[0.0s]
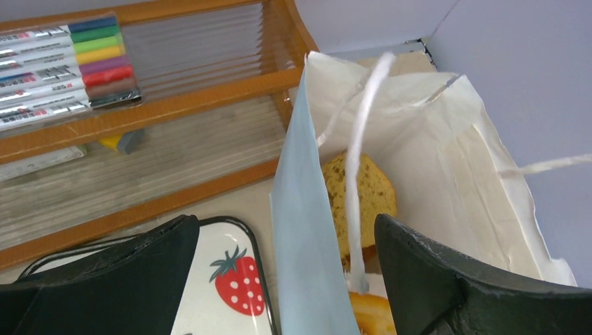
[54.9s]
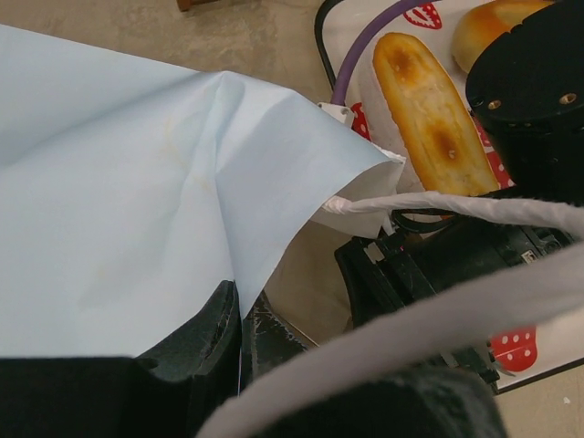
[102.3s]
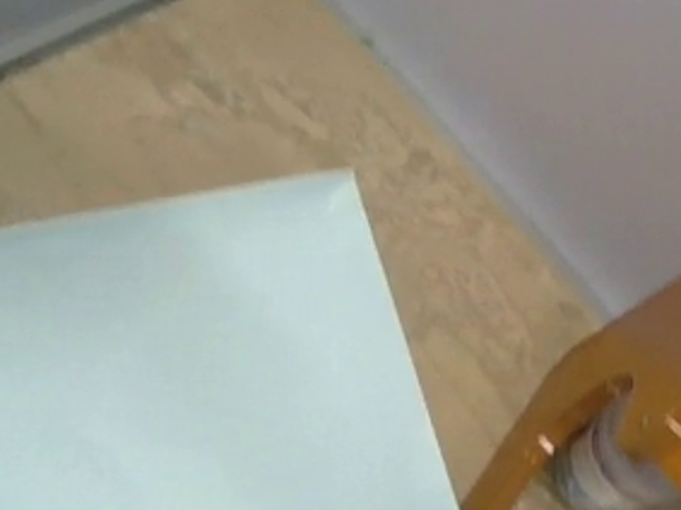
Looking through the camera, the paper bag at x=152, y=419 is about 15 inches away.
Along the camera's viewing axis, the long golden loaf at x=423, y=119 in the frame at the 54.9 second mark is 12 inches out.
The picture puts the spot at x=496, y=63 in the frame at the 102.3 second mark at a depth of 24 inches.
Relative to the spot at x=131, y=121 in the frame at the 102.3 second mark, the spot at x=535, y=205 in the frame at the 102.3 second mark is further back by 4 inches.
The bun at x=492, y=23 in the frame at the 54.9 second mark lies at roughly 13 inches from the camera.
